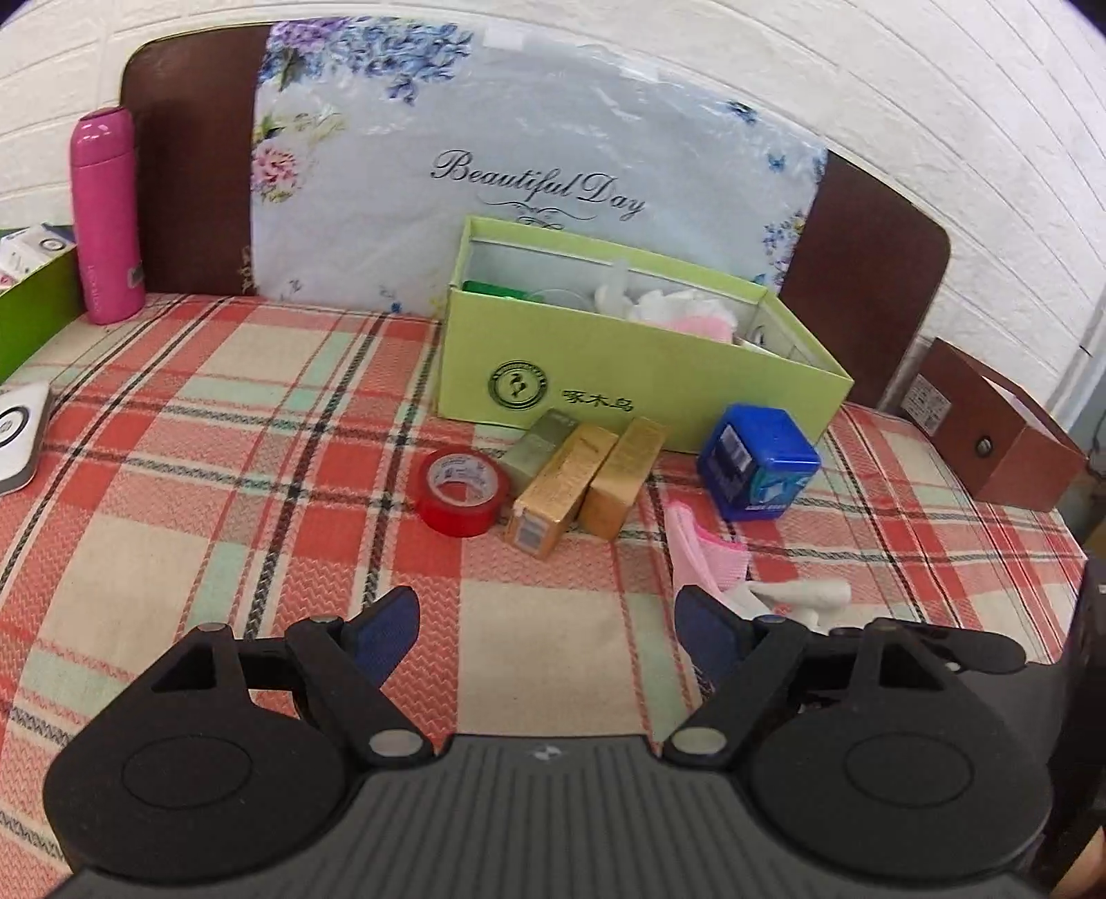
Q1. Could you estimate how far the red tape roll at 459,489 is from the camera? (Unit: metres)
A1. 0.257 metres

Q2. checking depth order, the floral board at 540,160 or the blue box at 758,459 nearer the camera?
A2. The blue box

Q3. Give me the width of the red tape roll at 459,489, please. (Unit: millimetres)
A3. 44 millimetres

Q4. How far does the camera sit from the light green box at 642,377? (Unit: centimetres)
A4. 29.8 centimetres

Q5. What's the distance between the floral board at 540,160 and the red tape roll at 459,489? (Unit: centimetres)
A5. 26.7 centimetres

